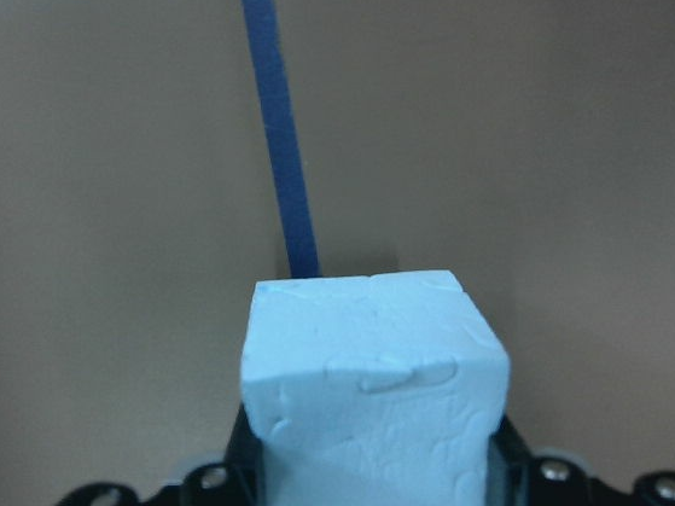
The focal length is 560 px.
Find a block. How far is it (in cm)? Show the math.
Pixel: (374, 376)
Edge pixels: (242, 388), (506, 388)
Span in the image = 506 − 242 = 264 px
True span ≈ 5.7 cm
Distance from the camera = focal length × true span ÷ span in the image = 560 × 5.7 ÷ 264 = 12.1 cm
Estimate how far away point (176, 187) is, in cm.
18.9
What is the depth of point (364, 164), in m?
0.186
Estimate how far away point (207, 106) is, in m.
0.185
